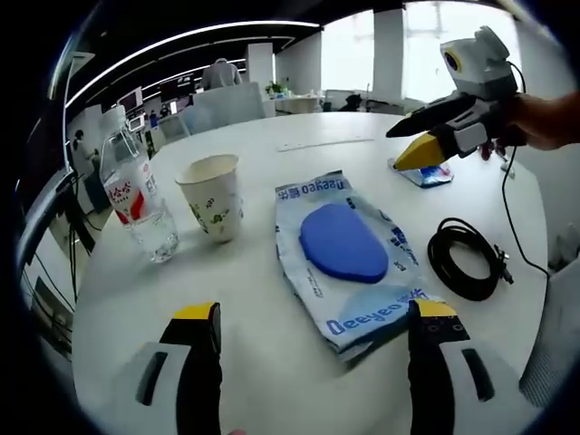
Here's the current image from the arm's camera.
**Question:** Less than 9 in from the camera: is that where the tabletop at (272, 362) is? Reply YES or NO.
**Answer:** YES

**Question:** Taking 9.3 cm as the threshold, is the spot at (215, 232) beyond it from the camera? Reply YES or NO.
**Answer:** YES

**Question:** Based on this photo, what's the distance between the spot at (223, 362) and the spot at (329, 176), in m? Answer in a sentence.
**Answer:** The distance of the spot at (223, 362) from the spot at (329, 176) is about 0.25 m.

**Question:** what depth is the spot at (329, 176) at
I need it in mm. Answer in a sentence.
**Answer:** Measured from the camera, the spot at (329, 176) is 261 mm away.

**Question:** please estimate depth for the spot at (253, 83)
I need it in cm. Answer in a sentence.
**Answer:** The spot at (253, 83) sits 96 cm from the camera.

